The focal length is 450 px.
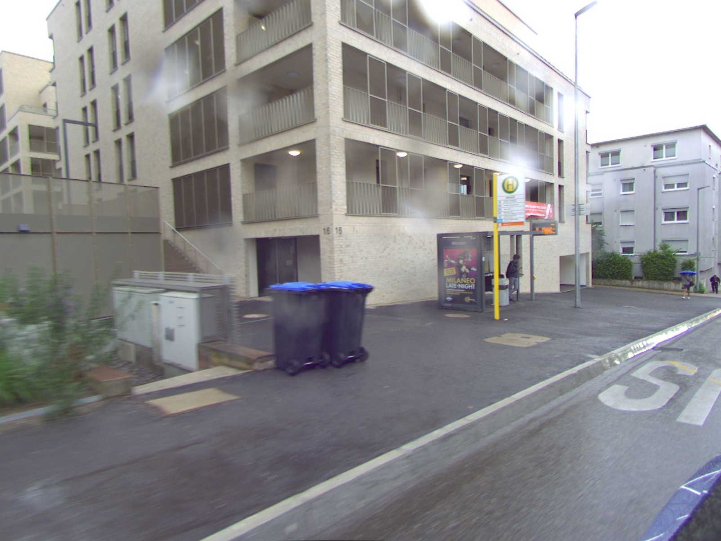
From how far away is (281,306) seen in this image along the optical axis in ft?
18.1

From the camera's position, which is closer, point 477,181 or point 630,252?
point 477,181

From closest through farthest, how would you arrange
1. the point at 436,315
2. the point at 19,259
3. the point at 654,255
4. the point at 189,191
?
1. the point at 436,315
2. the point at 19,259
3. the point at 189,191
4. the point at 654,255

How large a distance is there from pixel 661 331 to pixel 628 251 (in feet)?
118

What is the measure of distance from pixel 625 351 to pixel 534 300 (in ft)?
31.9

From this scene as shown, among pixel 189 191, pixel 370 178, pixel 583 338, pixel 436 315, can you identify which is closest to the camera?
pixel 583 338

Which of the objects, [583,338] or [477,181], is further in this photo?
[477,181]

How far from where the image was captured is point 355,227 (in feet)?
47.6

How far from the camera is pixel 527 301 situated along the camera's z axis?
58.1ft

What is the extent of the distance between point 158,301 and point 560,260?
90.6 feet

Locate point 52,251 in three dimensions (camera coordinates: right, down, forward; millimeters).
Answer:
(-8597, -515, 12055)

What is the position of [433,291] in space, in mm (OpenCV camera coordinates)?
(2890, 819, 18084)

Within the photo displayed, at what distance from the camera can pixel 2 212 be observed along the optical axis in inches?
434

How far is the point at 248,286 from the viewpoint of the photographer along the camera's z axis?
17.1m

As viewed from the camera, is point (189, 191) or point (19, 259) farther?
point (189, 191)

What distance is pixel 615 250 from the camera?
41.0 m

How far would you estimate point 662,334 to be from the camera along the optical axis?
10.4 m

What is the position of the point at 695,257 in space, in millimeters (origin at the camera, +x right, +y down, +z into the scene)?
(26737, -1029, 37257)

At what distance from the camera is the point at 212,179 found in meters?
18.2

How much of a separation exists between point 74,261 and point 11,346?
32.9 feet

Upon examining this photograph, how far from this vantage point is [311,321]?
5452mm

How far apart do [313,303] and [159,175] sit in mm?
18738

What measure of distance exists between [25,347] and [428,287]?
14879 millimetres
